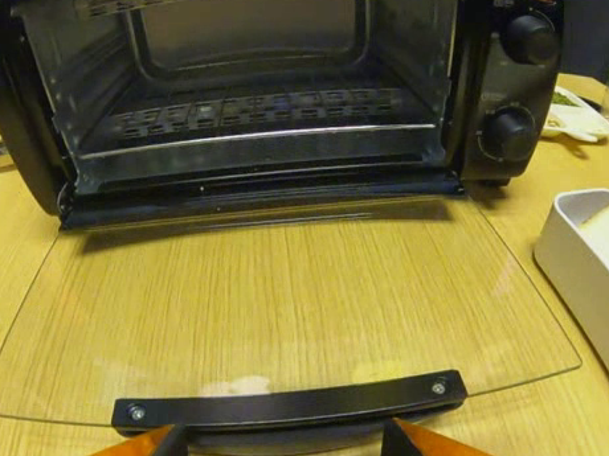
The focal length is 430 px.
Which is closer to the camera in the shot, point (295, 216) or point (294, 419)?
point (294, 419)

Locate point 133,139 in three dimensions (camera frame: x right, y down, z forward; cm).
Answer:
(-12.4, -7.5, 28.4)

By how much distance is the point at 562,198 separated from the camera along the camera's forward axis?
217mm

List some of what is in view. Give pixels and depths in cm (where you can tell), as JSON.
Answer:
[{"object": "black handle", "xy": [289, 406], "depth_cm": 14.6}, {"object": "black electric oven", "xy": [269, 66]}]

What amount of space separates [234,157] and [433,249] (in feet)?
0.47

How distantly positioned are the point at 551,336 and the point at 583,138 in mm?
270

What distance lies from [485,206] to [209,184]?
18.9cm

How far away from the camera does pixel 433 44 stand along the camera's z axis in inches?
9.09

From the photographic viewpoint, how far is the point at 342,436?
0.14 meters

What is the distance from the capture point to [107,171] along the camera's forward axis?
258 millimetres

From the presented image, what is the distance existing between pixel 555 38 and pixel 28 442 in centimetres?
37.0

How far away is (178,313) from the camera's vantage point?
21.3cm

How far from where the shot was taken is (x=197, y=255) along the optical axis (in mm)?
248

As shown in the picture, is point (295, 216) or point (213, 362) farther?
point (295, 216)

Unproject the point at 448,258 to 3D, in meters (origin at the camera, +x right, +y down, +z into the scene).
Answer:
(0.086, 0.020, 0.242)

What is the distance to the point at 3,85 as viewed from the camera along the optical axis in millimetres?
178

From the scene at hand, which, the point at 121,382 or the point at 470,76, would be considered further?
the point at 470,76

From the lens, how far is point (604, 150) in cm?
35.2
